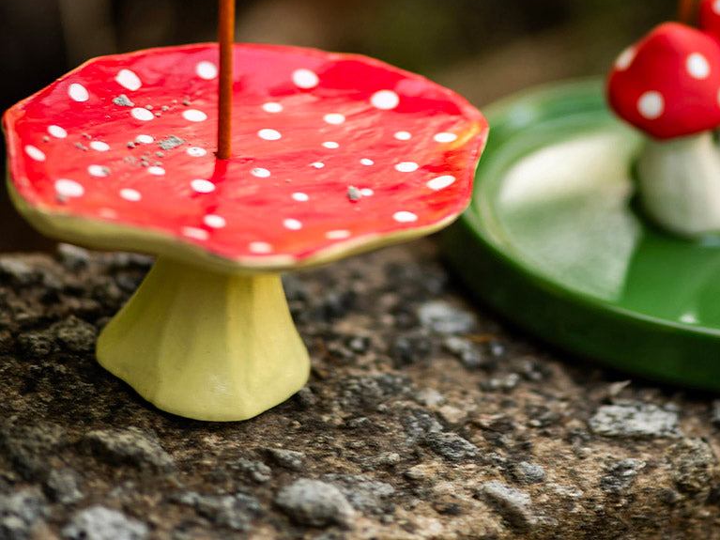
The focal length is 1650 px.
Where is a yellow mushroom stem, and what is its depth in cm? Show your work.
Pixel: (206, 343)
Edges: (104, 328), (309, 358)
Apparent size = sqrt((309 - 104)^2 + (358 - 328)^2) = 207 px
Physical size ≈ 4.3 cm
Depth = focal length * physical size / apparent size = 1650 * 4.3 / 207 = 34.3 cm
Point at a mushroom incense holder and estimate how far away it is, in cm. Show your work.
Pixel: (237, 206)
Edges: (45, 232), (484, 131)
Apparent size = sqrt((484 - 45)^2 + (232 - 131)^2) = 450 px
Physical size ≈ 9.4 cm
Depth = focal length * physical size / apparent size = 1650 * 9.4 / 450 = 34.5 cm
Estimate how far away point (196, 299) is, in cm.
34.3
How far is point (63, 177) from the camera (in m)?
0.31
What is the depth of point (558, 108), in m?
0.49
